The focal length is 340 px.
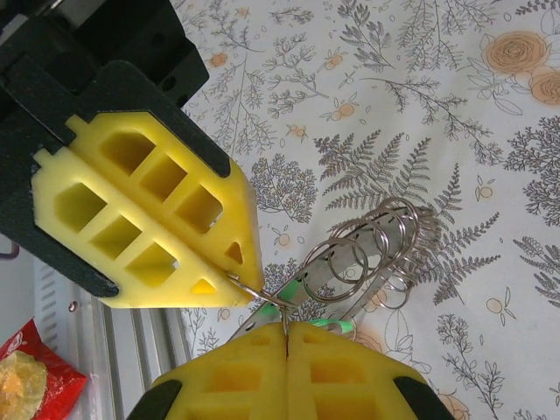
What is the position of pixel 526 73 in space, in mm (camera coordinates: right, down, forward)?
(177, -99, 245)

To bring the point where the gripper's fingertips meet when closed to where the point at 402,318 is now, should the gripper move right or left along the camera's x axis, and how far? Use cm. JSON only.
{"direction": "right", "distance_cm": 7.5}

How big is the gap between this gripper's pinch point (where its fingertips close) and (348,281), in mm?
135

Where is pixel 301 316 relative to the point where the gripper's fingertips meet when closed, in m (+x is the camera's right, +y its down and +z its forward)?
(0.012, 0.038, 0.144)

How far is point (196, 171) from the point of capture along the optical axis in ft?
0.299

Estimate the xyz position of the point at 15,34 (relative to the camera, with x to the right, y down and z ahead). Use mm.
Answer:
(-67, -44, 85)

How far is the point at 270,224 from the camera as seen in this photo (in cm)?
27.4

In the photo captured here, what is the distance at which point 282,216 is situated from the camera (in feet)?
0.897

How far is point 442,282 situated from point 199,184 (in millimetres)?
183

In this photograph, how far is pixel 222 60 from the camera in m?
0.368

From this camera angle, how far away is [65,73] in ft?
0.274

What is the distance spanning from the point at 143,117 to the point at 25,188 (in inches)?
1.33

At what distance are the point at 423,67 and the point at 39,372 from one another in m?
0.393

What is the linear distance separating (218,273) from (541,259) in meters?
0.202

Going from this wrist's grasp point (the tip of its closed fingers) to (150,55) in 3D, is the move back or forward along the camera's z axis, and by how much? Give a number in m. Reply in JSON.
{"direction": "forward", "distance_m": 0.027}

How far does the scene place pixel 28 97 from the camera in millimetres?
82

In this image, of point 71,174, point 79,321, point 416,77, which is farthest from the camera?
point 79,321

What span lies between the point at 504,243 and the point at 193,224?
0.200m

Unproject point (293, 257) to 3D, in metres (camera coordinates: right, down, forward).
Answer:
(0.008, 0.036, 0.257)

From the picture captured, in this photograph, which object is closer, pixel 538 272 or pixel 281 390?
pixel 281 390

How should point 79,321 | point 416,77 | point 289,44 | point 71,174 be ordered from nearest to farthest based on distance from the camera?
point 71,174, point 416,77, point 79,321, point 289,44

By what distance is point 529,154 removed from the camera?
0.224m

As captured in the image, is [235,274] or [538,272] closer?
[235,274]

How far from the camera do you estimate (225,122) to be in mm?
333

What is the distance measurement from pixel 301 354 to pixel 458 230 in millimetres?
188

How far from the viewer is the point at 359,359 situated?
0.229ft
